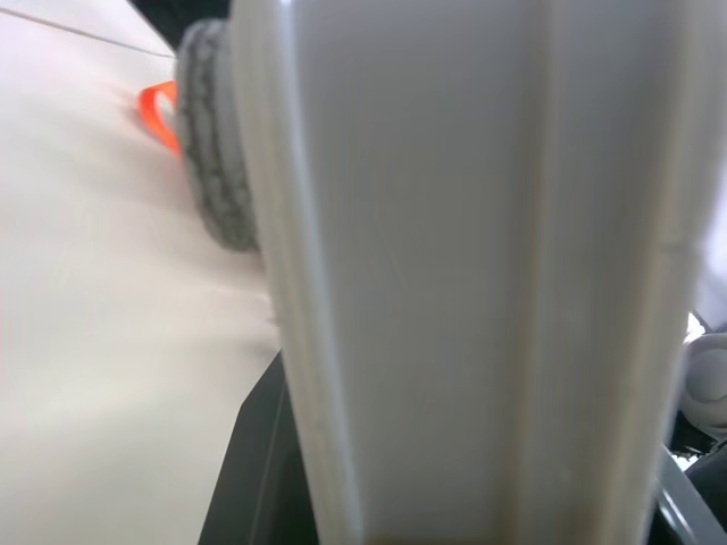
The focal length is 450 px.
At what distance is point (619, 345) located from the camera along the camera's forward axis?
0.055 meters

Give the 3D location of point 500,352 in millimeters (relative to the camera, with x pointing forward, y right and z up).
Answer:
(56, 17, -10)

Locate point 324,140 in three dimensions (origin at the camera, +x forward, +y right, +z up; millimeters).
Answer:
(49, -4, 15)

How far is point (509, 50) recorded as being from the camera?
0.153 ft

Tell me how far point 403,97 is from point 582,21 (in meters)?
0.020

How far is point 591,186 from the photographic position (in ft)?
0.163

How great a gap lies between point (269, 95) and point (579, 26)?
33 mm

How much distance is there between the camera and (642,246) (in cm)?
5.1

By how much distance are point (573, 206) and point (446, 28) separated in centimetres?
2.4

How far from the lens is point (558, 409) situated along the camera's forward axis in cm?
5.8

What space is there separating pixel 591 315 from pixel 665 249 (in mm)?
11

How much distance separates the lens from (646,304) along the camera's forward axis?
2.07 inches

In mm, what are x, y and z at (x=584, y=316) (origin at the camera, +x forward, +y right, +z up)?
(54, 27, -5)

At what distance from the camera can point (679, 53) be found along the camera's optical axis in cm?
4.6

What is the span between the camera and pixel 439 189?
0.167ft

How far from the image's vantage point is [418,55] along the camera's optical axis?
0.047 m

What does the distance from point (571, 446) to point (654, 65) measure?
47 millimetres
